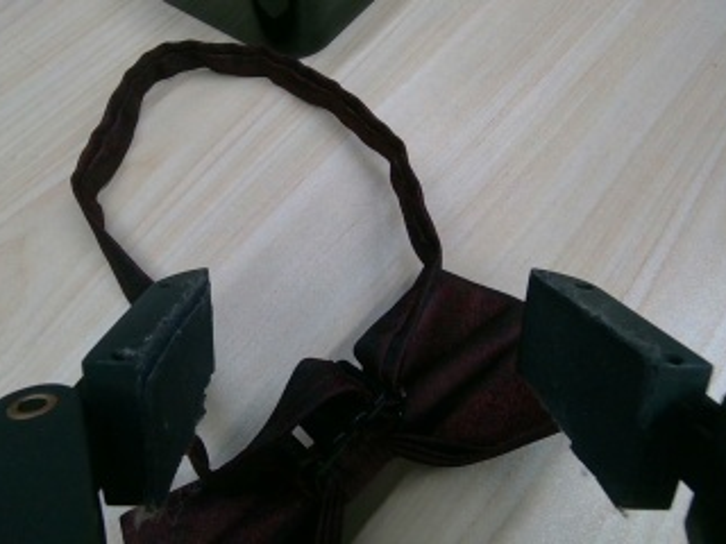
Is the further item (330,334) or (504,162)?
(504,162)

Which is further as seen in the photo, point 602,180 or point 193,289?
point 602,180

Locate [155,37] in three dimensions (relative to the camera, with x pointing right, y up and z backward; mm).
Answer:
(-89, 101, -204)

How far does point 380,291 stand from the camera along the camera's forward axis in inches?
6.07

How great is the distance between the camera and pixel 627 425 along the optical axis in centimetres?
7.5

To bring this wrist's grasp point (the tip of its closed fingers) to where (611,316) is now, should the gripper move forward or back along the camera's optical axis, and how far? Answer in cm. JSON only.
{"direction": "back", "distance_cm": 3.2}

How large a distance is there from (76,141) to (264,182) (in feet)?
0.258

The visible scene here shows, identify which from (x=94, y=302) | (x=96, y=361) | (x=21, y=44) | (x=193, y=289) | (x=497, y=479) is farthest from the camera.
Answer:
(x=21, y=44)

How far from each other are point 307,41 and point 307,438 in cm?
15.1

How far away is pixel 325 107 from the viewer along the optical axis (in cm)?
18.4

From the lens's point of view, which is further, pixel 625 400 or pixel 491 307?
pixel 491 307

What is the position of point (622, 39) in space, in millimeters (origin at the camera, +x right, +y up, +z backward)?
(99, 89, -195)

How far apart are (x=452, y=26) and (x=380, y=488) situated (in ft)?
0.570

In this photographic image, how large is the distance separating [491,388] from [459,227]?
0.057m

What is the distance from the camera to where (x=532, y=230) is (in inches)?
6.36

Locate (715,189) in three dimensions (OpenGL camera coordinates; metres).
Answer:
(0.113, 0.027, -0.166)

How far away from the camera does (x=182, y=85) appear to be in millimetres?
191

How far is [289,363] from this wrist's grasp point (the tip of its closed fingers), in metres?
0.044

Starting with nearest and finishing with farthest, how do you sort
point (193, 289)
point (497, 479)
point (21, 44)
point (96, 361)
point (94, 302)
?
point (96, 361), point (193, 289), point (497, 479), point (94, 302), point (21, 44)

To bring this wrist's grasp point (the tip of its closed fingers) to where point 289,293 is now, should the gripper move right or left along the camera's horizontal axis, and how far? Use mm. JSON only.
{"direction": "left", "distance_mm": 24}

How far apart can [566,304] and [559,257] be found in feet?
0.243

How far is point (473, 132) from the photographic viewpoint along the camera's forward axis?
0.178 meters

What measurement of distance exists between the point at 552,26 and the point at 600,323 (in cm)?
16.3

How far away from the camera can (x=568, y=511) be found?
12.8 centimetres

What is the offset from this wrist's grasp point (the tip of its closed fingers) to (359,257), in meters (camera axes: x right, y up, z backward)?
(-0.002, 0.012, -0.045)

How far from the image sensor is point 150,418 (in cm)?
6.8

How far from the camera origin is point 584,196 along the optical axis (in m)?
0.166
